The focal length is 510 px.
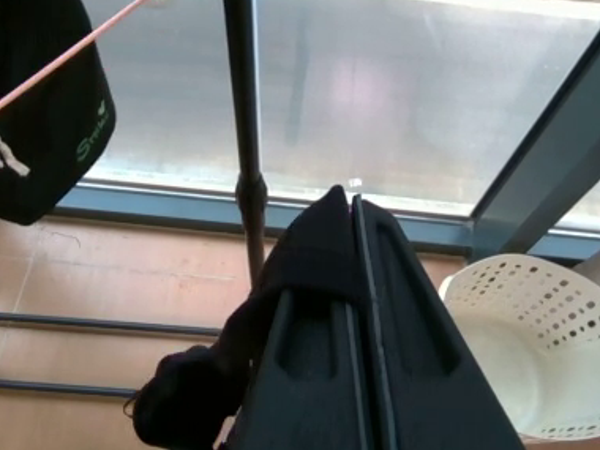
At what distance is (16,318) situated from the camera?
1277 mm

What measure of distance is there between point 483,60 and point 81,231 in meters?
1.085

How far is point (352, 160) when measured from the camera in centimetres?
128.5

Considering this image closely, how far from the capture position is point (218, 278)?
1357mm

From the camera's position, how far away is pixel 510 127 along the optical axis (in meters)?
1.138

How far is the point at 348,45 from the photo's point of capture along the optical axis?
0.969m

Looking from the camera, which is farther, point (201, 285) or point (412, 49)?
point (201, 285)

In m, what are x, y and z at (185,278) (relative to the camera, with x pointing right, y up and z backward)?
(-0.297, -0.142, -1.352)

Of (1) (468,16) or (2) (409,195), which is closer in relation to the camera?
(1) (468,16)

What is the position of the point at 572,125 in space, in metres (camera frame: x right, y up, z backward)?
(0.514, 0.187, -0.951)

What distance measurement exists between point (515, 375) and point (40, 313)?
1201 millimetres

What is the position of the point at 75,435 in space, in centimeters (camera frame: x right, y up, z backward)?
(-50.8, -47.7, -115.4)

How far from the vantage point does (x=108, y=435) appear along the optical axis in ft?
3.791

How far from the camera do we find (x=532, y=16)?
0.878 metres

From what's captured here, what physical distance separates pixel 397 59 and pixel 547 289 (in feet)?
2.047

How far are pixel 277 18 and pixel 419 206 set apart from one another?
0.715 m

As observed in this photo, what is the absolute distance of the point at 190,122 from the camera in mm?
1216

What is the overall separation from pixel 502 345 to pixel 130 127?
42.30 inches

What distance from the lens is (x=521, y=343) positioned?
128.3 centimetres

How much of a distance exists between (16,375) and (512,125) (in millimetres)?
1288
